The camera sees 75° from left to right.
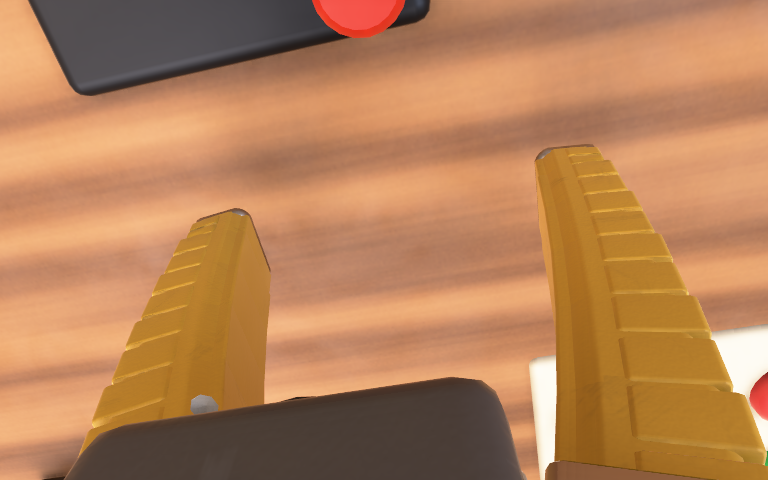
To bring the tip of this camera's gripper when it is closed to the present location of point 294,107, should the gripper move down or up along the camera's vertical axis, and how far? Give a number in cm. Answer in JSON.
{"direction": "up", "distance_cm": 4.2}

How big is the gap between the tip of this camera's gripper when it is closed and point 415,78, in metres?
0.052

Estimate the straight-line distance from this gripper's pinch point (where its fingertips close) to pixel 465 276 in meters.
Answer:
0.060

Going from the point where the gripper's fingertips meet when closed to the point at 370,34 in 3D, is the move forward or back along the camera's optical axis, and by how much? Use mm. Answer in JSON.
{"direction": "back", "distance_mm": 35}

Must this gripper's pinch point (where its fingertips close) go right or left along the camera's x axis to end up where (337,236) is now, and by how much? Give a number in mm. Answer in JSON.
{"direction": "left", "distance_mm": 23}

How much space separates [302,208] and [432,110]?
0.212ft

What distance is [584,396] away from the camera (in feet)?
0.235

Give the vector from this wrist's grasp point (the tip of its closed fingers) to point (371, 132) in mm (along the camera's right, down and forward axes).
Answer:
(-8, -33, 17)

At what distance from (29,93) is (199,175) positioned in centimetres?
6.5

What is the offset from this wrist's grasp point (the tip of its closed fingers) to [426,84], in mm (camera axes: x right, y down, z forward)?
(12, -49, 9)

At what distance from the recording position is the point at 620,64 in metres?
0.174

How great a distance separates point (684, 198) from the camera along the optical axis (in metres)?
0.196

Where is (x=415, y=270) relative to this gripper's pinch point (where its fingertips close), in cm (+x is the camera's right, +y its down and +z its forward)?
(1.0, 2.0, 4.5)

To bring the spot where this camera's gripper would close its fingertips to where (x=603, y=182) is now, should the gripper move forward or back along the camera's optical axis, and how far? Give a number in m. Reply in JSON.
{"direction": "back", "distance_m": 0.043}

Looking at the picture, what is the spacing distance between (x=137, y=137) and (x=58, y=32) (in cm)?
4.1

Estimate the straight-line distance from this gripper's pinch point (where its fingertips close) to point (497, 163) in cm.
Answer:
5.1

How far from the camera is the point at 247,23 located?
162 mm

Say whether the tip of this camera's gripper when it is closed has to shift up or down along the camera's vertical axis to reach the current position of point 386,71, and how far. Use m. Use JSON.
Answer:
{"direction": "up", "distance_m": 0.053}

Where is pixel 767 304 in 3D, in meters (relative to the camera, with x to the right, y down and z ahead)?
(0.169, 0.028, 0.219)

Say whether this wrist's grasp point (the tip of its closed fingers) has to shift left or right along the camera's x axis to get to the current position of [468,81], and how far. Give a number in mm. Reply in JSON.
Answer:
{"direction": "right", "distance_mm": 26}
